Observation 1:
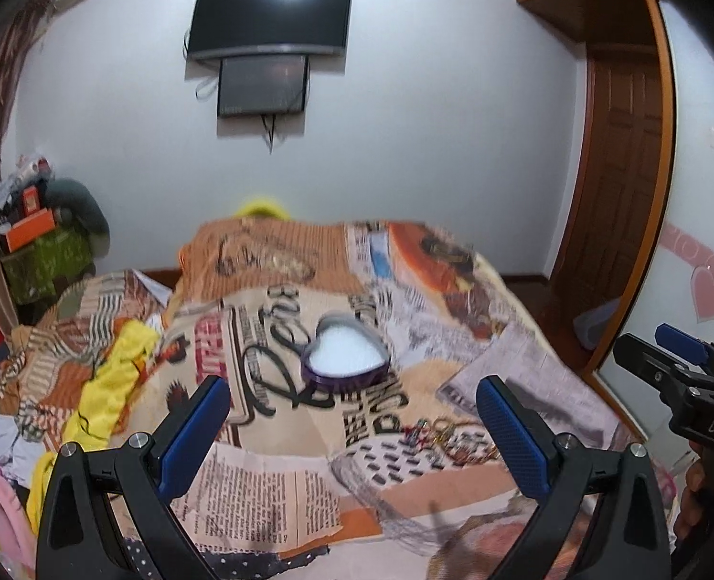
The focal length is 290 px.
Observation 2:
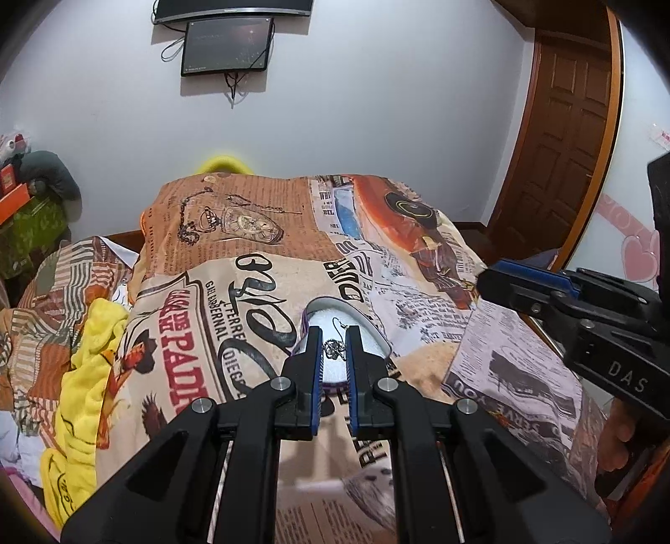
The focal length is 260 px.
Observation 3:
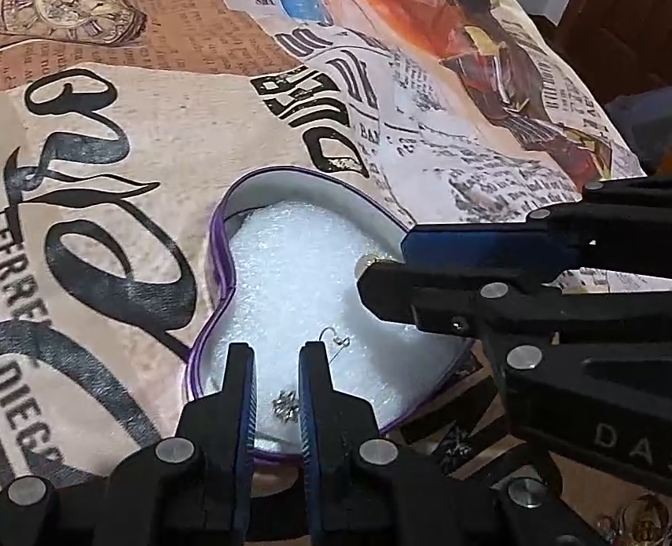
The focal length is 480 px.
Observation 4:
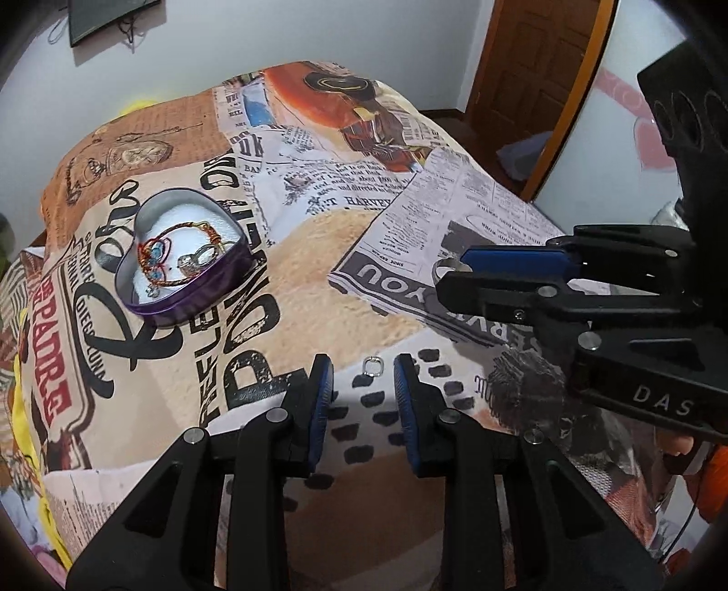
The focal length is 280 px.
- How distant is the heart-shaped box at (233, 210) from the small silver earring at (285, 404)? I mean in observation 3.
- 2.7 inches or so.
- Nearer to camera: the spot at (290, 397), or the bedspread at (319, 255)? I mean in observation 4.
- I'd say the spot at (290, 397).
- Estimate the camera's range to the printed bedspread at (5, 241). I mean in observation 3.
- The printed bedspread at (5, 241) sits about 5.9 inches away.
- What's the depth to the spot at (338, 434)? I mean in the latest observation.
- About 4.2 inches from the camera.
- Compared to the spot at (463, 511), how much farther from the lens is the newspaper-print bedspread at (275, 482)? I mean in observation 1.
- The newspaper-print bedspread at (275, 482) sits 1.6 inches further back.
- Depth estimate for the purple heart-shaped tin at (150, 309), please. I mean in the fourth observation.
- I'd estimate 5.3 inches.
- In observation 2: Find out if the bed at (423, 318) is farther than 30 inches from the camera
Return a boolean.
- false
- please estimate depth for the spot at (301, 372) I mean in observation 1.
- Approximately 12.7 inches.
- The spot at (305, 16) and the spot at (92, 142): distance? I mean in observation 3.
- Roughly 12.5 inches in a straight line.
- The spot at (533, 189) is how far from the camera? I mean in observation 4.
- Around 40.5 inches.
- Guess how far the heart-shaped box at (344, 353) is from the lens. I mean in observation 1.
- It's 13.3 inches away.
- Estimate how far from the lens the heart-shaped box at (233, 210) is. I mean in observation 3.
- About 6.5 inches from the camera.
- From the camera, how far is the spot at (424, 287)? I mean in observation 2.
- The camera is 17.1 inches from the spot at (424, 287).
